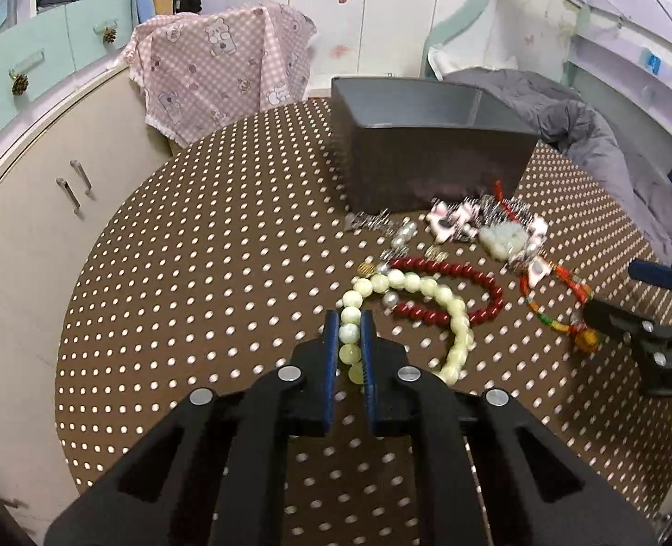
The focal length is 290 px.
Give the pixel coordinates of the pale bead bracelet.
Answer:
(456, 328)

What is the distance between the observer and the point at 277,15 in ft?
2.148

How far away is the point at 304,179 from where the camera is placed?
212mm

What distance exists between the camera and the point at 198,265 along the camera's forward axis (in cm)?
16.3

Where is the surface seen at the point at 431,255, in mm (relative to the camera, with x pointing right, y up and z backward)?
(59, 10, -168)

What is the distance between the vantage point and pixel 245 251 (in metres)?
0.170

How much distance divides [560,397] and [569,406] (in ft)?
0.033

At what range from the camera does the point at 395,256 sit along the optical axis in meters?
0.168

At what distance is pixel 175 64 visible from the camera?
61.8 centimetres

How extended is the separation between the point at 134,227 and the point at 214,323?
0.119 meters

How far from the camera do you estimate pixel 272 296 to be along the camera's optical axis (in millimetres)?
152

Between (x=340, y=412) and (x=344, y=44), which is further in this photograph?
(x=344, y=44)

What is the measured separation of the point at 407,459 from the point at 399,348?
5.8 cm

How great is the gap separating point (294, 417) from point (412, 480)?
0.075 m

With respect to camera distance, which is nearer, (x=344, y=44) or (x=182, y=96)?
(x=182, y=96)

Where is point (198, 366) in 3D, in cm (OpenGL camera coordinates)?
(-6.9, -4.8, -12.6)

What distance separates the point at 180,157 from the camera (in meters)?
0.236

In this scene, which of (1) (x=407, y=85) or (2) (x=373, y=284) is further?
(1) (x=407, y=85)
